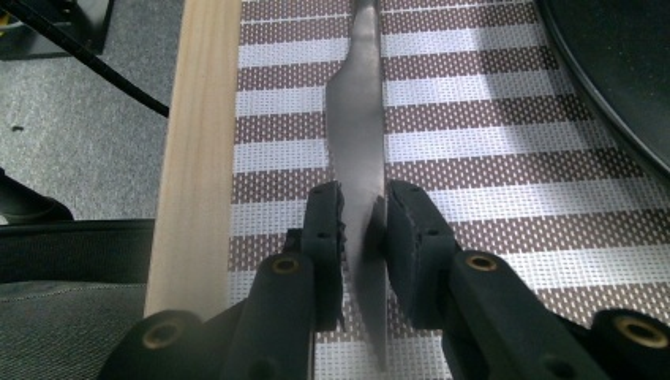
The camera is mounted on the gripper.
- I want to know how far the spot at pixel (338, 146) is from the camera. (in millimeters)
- Roughly 103 mm.
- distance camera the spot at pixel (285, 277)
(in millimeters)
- Roughly 62 mm.
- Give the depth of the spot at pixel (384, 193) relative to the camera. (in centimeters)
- Roughly 9.7 cm.
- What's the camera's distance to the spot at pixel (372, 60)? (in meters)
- Roughly 0.129 m.
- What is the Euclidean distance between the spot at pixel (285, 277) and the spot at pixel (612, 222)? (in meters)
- Roughly 0.110 m.
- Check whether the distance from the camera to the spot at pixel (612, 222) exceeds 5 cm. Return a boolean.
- True
